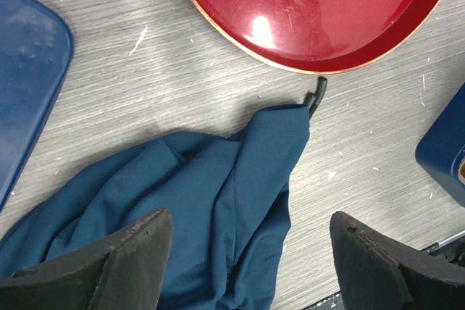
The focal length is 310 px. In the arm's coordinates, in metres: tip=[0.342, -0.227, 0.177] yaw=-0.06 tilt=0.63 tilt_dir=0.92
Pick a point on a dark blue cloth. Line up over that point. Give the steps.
Dark blue cloth: at (215, 177)
Where the gripper would land: (190, 141)
Gap right in the picture ≈ 0.017 m
Gap up in the picture ≈ -0.030 m
Picture right, in the arm's axes = (cos(yaw), sin(yaw)) = (cos(-0.06), sin(-0.06)) = (0.998, -0.060)
Picture up, in the arm's axes = (-sin(yaw), cos(yaw)) = (0.060, 0.998)
Move = gap right · picture right + gap up · picture up = 0.017 · (0.998, -0.060) + (-0.030) · (0.060, 0.998) = (0.015, -0.031) m
New position = tip + move = (0.342, -0.227) + (0.015, -0.031) = (0.357, -0.258) m
Length of the move = √(0.015² + (-0.031)²) = 0.034 m
Lined up before moving (within 0.02 m)? 0.034 ≥ 0.02, so no
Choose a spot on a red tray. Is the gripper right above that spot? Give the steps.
Red tray: at (311, 36)
Where the gripper would land: (190, 141)
Gap right in the picture ≈ 0.121 m
Gap up in the picture ≈ 0.087 m
Picture right, in the arm's axes = (cos(yaw), sin(yaw)) = (cos(-0.06), sin(-0.06)) = (0.998, -0.060)
Picture up, in the arm's axes = (-sin(yaw), cos(yaw)) = (0.060, 0.998)
Move = gap right · picture right + gap up · picture up = 0.121 · (0.998, -0.060) + 0.087 · (0.060, 0.998) = (0.126, 0.080) m
New position = tip + move = (0.342, -0.227) + (0.126, 0.080) = (0.468, -0.147) m
Length of the move = √(0.126² + 0.080²) = 0.149 m
Lined up (within 0.02 m)? 0.149 ≥ 0.02, so no
